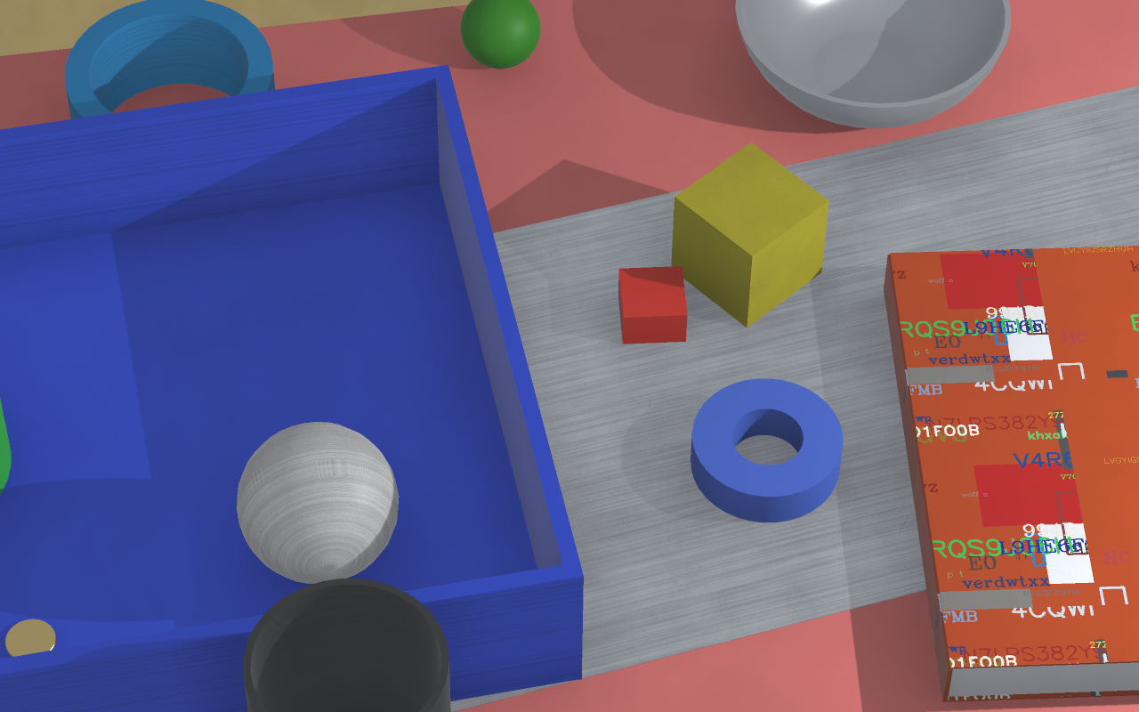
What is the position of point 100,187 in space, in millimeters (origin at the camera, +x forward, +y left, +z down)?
(1512, 219, -79)

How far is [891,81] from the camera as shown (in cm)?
160.3

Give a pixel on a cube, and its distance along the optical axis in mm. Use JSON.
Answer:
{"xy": [749, 234], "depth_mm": 1475}

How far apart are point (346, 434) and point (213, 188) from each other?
20.1 cm

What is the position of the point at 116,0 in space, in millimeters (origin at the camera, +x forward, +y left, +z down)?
(2894, 406, -318)

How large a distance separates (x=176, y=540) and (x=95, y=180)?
191 mm

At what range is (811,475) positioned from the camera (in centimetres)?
142.6

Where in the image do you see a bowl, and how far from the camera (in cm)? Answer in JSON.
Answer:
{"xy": [875, 54], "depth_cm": 161.5}

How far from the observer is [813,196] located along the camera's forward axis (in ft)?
4.889

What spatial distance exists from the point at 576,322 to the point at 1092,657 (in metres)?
0.299

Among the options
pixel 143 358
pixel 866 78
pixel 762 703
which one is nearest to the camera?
pixel 762 703

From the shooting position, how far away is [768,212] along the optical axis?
1.484 metres

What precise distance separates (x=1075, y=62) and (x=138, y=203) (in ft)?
1.548

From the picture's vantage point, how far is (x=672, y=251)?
4.982ft

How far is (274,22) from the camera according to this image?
287.8 cm

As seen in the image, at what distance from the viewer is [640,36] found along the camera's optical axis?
162.8cm

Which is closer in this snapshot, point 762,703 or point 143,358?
point 762,703

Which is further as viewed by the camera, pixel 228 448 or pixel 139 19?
pixel 139 19

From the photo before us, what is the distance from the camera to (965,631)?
4.477 feet
